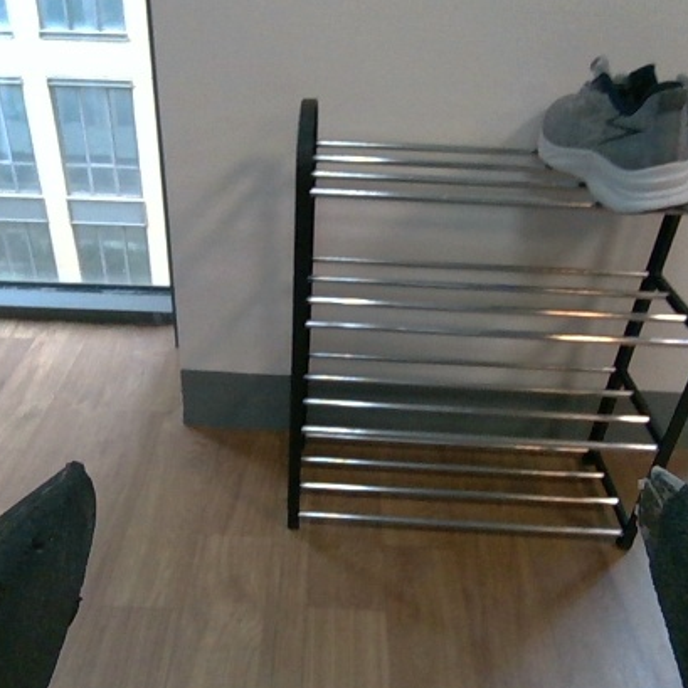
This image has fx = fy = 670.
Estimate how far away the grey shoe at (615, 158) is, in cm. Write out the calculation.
True size ≈ 11.7 cm
Edges: (615, 79), (615, 209)
Apparent size = 209 − 79 = 130 px
Depth = focal length × true size / apparent size = 670 × 11.7 / 130 = 60.3 cm
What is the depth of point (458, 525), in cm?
86.0
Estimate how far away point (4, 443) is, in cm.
106.6
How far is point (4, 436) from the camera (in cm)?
107.9
